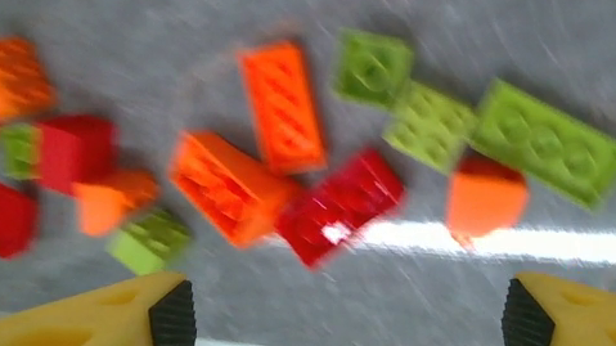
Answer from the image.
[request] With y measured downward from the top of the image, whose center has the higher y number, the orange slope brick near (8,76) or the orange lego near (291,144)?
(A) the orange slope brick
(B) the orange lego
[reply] (B)
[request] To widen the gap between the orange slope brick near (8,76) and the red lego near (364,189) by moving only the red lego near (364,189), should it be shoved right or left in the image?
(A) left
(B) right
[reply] (B)
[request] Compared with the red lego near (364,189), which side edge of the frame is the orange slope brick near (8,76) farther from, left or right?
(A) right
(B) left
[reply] (A)
